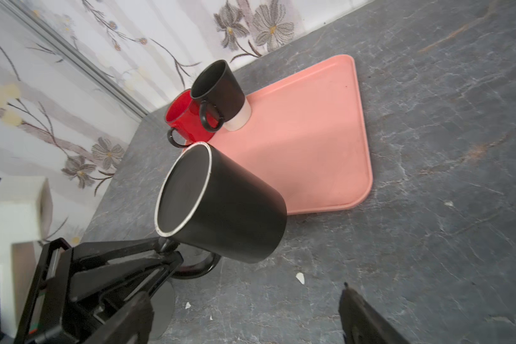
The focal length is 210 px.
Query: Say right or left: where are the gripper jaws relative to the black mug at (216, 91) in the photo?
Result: right
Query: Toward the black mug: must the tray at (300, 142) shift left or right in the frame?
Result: left
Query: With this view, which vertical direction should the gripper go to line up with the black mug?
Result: up
